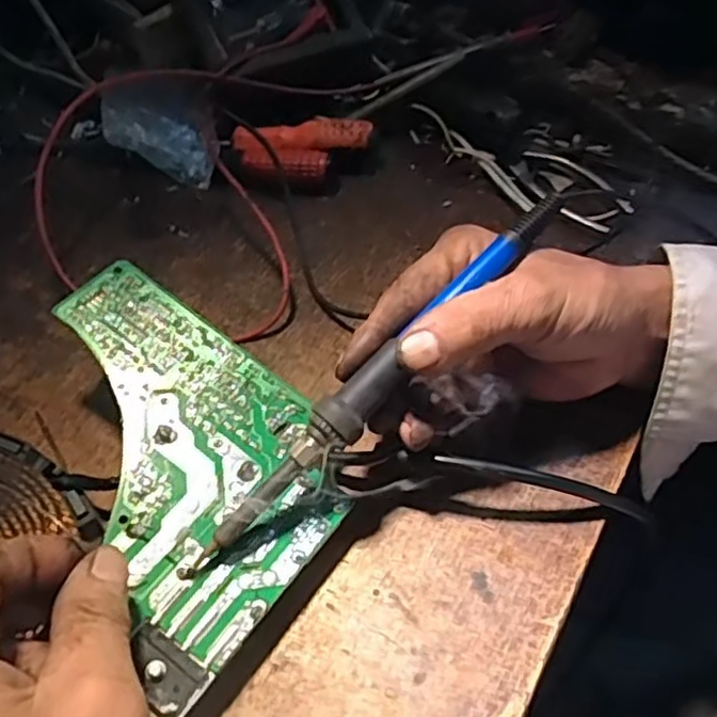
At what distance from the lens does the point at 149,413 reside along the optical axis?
0.309 metres

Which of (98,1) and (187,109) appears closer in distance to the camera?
(187,109)

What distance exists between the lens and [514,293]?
0.288 meters

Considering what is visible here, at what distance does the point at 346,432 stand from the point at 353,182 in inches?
9.50

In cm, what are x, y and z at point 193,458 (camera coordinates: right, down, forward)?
(-7.0, 4.3, 30.4)

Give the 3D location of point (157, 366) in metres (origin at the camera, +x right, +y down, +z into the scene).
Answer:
(-0.090, 0.004, 0.321)

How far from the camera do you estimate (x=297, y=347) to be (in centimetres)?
38.5

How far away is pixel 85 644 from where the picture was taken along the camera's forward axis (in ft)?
0.712

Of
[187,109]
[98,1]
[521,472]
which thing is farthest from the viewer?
[98,1]

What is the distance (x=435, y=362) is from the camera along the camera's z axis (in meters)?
0.281

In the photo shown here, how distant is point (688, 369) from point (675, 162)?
20.4 centimetres

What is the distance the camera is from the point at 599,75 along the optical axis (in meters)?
0.489

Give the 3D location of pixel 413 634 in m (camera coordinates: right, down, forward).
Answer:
(0.023, 0.114, 0.290)

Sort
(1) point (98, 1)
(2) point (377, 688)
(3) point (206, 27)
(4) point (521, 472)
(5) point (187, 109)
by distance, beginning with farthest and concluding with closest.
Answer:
(1) point (98, 1)
(3) point (206, 27)
(5) point (187, 109)
(4) point (521, 472)
(2) point (377, 688)

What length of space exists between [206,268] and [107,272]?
85mm

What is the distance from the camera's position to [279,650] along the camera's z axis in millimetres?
287

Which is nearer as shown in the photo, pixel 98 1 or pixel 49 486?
pixel 49 486

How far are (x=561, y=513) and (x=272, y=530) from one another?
0.433 ft

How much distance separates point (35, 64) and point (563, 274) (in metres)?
0.449

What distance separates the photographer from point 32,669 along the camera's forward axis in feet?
0.764

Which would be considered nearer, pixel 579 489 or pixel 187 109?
pixel 579 489

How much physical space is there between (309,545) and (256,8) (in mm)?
383

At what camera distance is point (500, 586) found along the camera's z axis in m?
0.301
